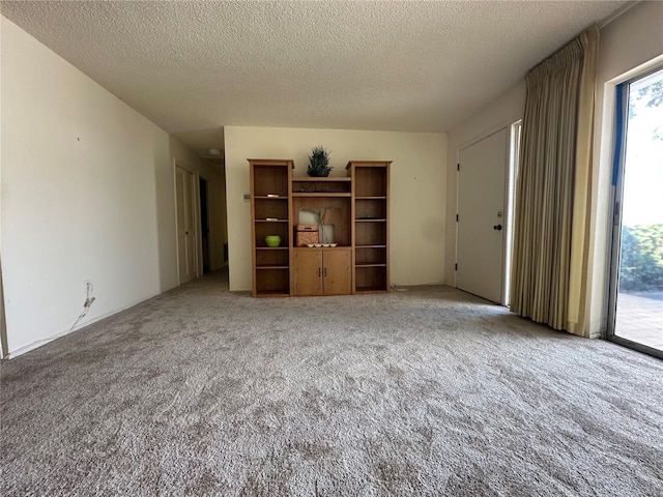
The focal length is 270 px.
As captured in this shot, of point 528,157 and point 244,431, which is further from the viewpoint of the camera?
point 528,157

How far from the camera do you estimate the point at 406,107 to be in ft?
11.1

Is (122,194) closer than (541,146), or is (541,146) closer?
(541,146)

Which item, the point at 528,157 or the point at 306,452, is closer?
the point at 306,452

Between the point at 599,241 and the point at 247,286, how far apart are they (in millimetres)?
4004

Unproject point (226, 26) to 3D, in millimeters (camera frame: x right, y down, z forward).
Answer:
(-771, -1630, 2002)

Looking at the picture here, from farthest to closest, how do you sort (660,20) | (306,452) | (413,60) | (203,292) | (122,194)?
(203,292), (122,194), (413,60), (660,20), (306,452)

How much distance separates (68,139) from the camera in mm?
2439

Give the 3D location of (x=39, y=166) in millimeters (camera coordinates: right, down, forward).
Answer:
(-2306, -651, 2158)

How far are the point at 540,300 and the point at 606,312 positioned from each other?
426mm

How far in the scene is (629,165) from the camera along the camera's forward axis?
206 cm

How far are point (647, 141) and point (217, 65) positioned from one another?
3474mm

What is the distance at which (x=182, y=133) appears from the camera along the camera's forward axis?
13.8ft

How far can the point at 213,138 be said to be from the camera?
4.46m

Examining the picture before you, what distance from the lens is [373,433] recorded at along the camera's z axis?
117 cm

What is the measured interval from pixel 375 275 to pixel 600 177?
271cm

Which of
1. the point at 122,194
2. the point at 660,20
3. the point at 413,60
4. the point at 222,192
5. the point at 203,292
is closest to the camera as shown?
the point at 660,20

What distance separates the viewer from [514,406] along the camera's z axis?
52.9 inches

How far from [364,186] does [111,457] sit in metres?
3.79

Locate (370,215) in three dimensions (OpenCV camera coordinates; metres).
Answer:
(0.59, -0.50, 4.18)

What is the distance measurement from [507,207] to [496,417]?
98.8 inches

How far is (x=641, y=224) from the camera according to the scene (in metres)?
2.00
